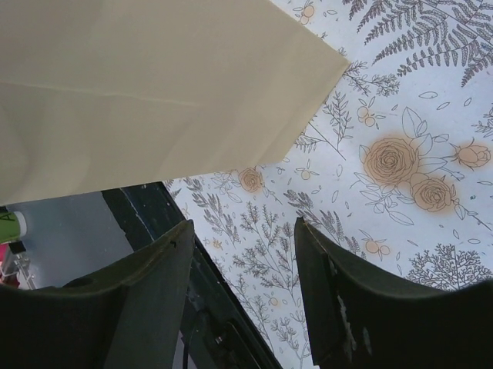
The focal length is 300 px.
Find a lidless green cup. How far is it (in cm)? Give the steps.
Position in the image: (12, 222)
Edge pixels: (13, 211), (13, 240)
Span in pixels = 240 − 211 = 29 px
Physical span ≈ 6.7 cm
Distance from the camera = focal length × physical span ÷ span in pixels = 300 × 6.7 ÷ 29 = 69.3 cm
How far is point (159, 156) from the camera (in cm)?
17.0
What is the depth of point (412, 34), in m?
0.231
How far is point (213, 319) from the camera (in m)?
0.398
